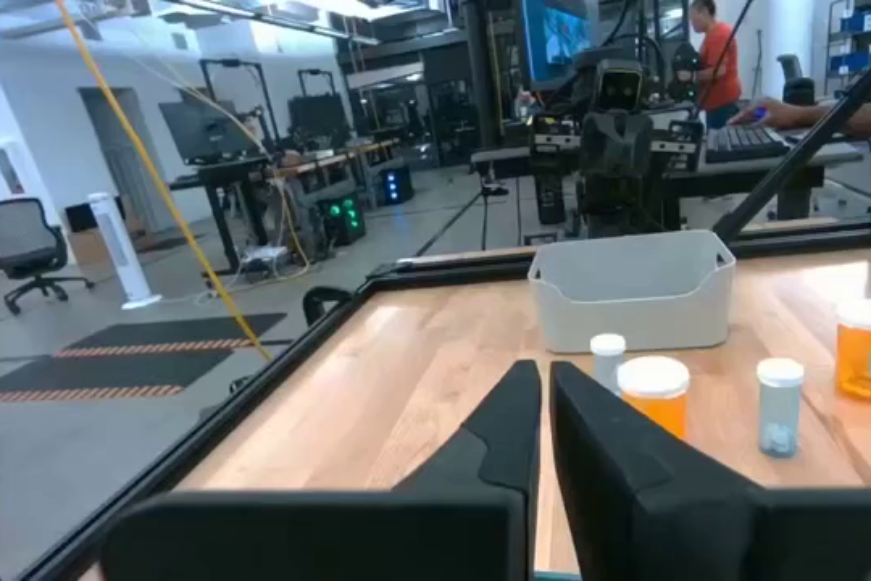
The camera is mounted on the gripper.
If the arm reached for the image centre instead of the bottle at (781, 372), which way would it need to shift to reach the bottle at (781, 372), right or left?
right

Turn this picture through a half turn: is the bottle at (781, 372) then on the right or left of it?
left

